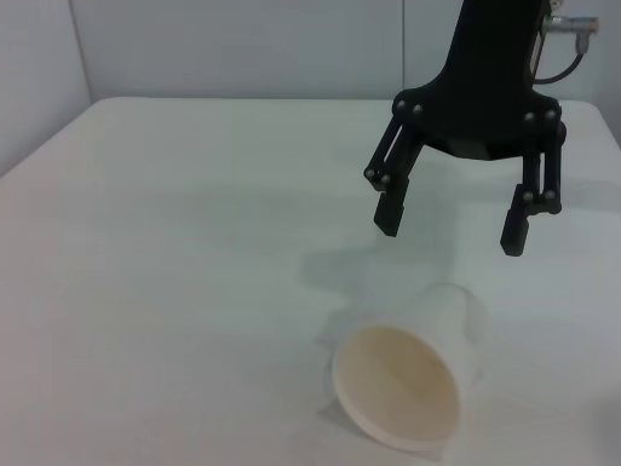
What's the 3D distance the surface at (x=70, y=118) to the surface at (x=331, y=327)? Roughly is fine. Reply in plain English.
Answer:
The distance from the surface at (x=70, y=118) to the surface at (x=331, y=327) is 21 inches.
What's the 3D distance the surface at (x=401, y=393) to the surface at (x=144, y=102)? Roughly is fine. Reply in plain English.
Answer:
The distance from the surface at (x=401, y=393) to the surface at (x=144, y=102) is 24 inches.
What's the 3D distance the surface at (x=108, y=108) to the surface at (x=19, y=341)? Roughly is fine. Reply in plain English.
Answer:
The distance from the surface at (x=108, y=108) to the surface at (x=19, y=341) is 18 inches.
